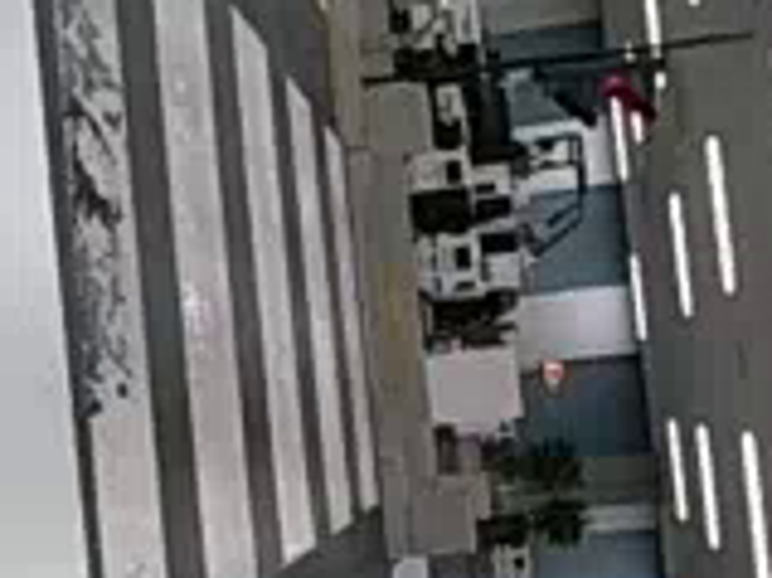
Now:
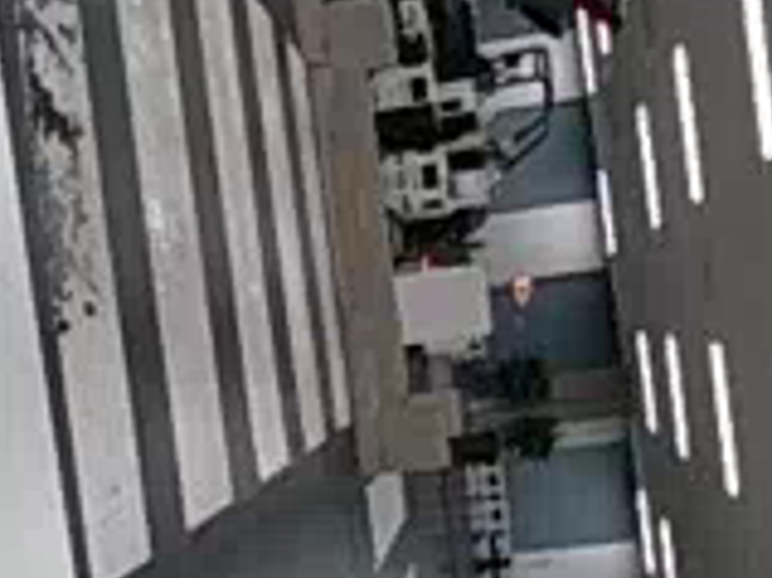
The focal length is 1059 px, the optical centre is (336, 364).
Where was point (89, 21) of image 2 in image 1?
[133, 108]
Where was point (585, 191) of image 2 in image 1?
[617, 276]
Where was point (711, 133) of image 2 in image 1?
[744, 224]
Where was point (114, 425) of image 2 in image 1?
[141, 506]
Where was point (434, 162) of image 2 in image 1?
[467, 244]
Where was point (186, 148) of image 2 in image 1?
[223, 230]
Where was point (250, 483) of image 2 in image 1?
[274, 563]
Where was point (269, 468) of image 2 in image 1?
[294, 549]
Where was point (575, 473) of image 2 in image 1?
[604, 559]
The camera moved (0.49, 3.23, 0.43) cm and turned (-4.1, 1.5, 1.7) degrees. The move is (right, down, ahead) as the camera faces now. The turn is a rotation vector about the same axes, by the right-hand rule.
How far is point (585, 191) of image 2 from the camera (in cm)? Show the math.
Same point in image 1: (617, 276)
Lens distortion: small
Corrected for the turn = (617, 276) rotated by (4.1, -1.5, -1.7) degrees = (586, 192)
Disparity in x = 586 − 585 = 1 px, too small to triangulate
Depth by eye ≈ 1253.6 cm
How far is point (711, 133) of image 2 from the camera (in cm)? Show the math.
Same point in image 1: (744, 224)
Lens distortion: small
Corrected for the turn = (744, 224) rotated by (4.1, -1.5, -1.7) degrees = (712, 136)
Disparity in y = 136 − 133 = 3 px, too small to triangulate
Depth by eye ≈ 761.3 cm
